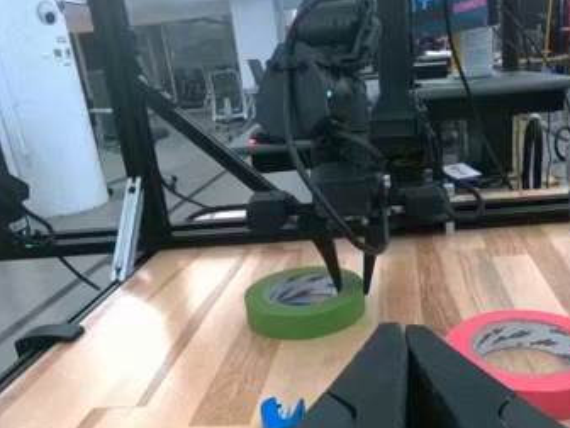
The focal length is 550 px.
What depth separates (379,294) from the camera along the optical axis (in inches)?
22.44

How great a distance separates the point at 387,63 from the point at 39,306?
2517mm

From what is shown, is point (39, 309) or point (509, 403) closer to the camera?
point (509, 403)

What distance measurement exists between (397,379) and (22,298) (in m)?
3.156

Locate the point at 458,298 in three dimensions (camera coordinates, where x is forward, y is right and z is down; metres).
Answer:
(0.533, 0.176, 0.084)

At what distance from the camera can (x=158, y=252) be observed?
809 mm

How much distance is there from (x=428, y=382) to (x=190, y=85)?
499.9 centimetres

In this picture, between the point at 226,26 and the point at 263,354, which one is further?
the point at 226,26

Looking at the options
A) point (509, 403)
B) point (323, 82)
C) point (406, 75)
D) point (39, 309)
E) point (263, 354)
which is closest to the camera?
point (509, 403)

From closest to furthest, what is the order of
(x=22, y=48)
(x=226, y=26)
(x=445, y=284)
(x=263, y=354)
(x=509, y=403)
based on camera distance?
(x=509, y=403) < (x=263, y=354) < (x=445, y=284) < (x=22, y=48) < (x=226, y=26)

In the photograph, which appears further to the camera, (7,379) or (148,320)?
(148,320)

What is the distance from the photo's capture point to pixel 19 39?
384.7 cm

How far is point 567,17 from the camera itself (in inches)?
175.31

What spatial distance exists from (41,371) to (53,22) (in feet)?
12.654

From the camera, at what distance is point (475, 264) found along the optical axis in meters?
0.606

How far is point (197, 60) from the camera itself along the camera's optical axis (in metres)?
4.856

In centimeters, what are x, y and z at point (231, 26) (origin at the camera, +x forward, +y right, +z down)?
(480.8, -42.2, -155.9)

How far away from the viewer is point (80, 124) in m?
4.046

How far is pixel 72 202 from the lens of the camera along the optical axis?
13.385 feet

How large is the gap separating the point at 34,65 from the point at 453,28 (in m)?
3.481

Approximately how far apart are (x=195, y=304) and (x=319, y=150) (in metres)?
0.231

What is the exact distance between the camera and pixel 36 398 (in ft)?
1.539

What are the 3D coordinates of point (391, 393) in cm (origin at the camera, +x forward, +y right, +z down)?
(7.1, 1.4, 2.4)
